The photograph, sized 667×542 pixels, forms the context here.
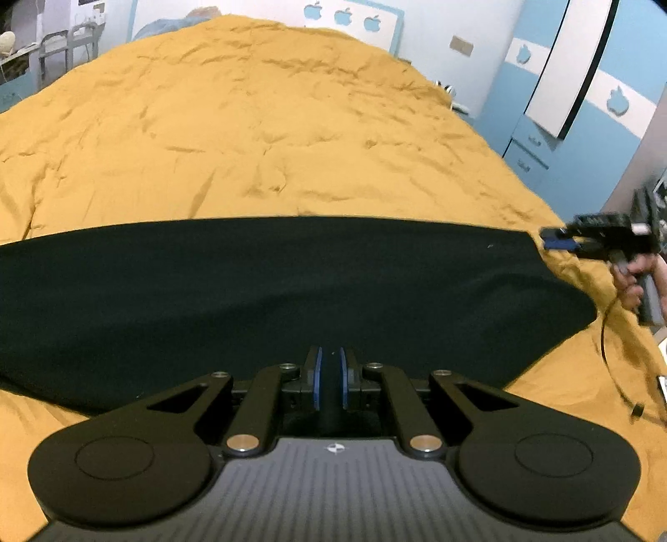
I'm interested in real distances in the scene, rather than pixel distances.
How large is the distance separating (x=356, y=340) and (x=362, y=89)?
0.984 m

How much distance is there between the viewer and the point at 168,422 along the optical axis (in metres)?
0.061

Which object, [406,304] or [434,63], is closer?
[406,304]

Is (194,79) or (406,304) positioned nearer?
(406,304)

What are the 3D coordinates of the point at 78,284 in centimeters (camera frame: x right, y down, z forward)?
(-21.7, 0.7, 19.9)

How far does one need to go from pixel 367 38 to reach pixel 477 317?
1835 mm

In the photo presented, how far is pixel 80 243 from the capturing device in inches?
8.99

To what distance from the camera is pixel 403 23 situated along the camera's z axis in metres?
1.387

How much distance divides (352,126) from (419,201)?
0.283m

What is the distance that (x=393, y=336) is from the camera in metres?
0.213

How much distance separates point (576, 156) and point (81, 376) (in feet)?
5.959

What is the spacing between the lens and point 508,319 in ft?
0.799

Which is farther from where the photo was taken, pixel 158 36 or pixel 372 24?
pixel 372 24

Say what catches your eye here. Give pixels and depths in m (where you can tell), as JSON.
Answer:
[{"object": "rumpled mustard-yellow quilted bedspread", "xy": [292, 125], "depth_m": 0.544}, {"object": "folded black fabric pants", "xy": [271, 292]}]

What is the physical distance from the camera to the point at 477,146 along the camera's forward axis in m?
0.776

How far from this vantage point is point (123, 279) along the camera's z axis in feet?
0.709

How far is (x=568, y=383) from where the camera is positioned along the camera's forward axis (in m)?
0.216

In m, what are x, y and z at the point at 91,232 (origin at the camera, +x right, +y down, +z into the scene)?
(-0.244, -0.045, 0.241)
